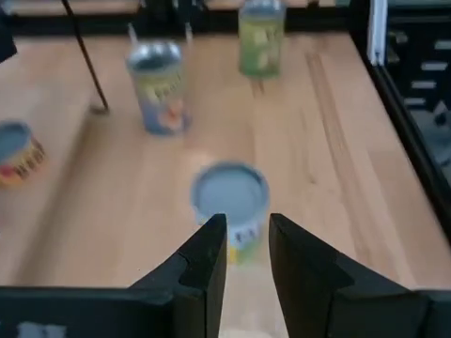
### Does the mixed fruit can at (155, 67) have a width larger than 38 mm? True or false?
true

### Can u tell how long the mixed fruit can at (155, 67) is
Roughly is fine.
112 mm

### Please report the distance between the lens and the mixed fruit can at (155, 67). Roughly is fine.
363 mm

